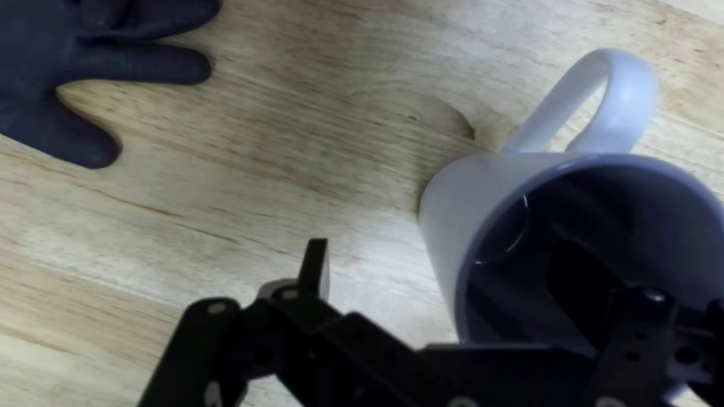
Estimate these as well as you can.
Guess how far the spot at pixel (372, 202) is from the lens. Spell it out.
twenty-four centimetres
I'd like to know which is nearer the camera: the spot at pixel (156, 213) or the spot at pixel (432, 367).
the spot at pixel (432, 367)
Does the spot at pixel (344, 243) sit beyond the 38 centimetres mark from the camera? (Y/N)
N
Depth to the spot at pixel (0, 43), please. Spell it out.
twenty-one centimetres
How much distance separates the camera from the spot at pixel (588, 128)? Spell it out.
fourteen centimetres
